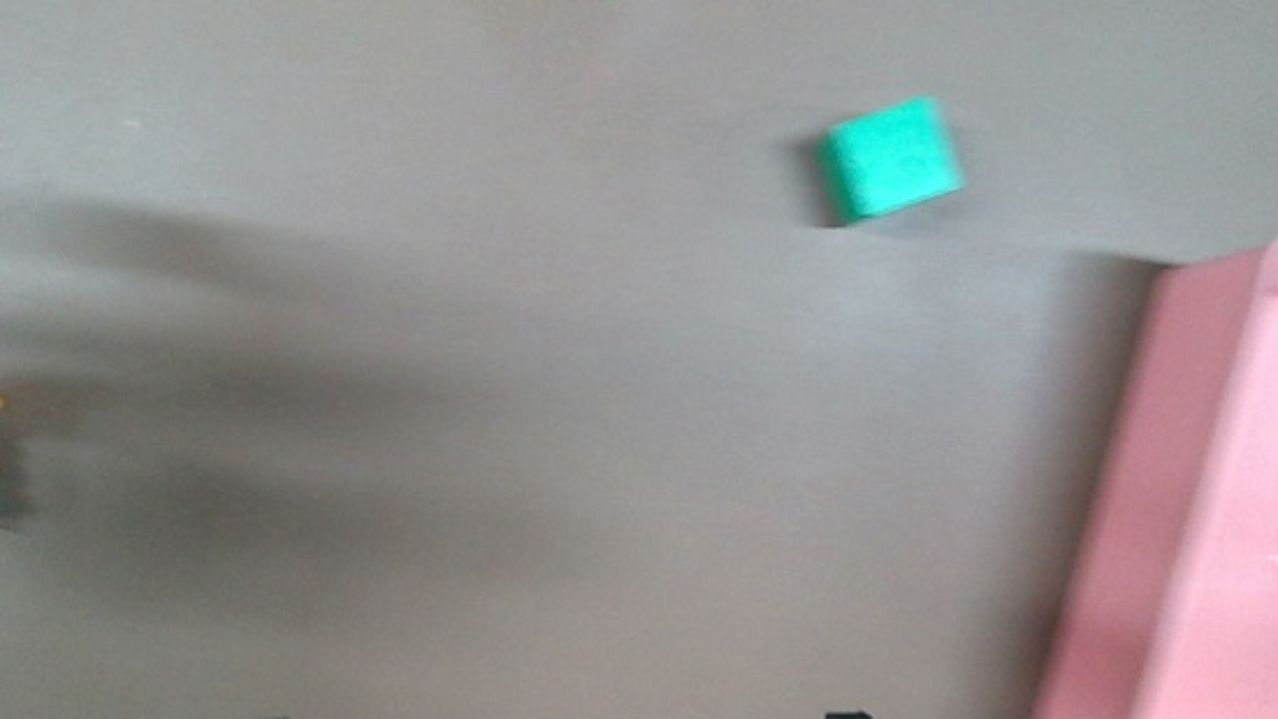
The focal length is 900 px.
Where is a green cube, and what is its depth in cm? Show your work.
Position in the image: (884, 161)
Opposite edges: (872, 115), (903, 205)
Span in pixels = sqrt((903 - 872)^2 + (205 - 115)^2) = 95 px
Real span ≈ 4.7 cm
Depth = focal length * real span / span in pixels = 900 * 4.7 / 95 = 44.5 cm
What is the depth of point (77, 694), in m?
0.53
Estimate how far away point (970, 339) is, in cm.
50.4
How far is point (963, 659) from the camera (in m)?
0.53
